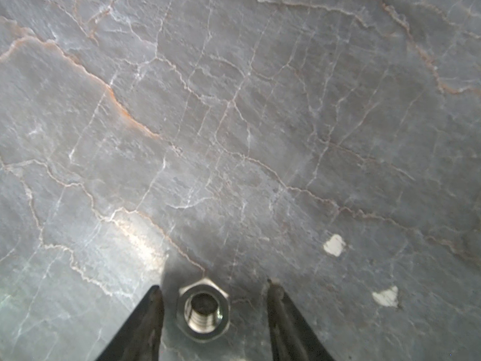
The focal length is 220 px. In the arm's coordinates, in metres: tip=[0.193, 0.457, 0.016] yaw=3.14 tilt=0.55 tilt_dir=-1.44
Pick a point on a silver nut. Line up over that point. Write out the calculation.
Silver nut: at (204, 300)
Spot straight below the gripper: (211, 296)
Gap right in the image ≈ -0.003 m
Gap up in the image ≈ -0.002 m
Image right, in the arm's axes = (cos(yaw), sin(yaw)) = (cos(3.14), sin(3.14)) = (-1.000, 0.002)
Image up, in the arm's axes = (-sin(yaw), cos(yaw)) = (-0.002, -1.000)
Move = gap right * image right + gap up * image up = -0.003 * (-1.000, 0.002) + (-0.002) * (-0.002, -1.000) = (0.003, 0.002) m
New position = tip + move = (0.193, 0.457) + (0.003, 0.002) = (0.196, 0.459) m
Length of the move = sqrt(0.003^2 + 0.002^2) = 0.004 m
Lined up before the move (within 0.02 m)? 0.004 < 0.02, so yes
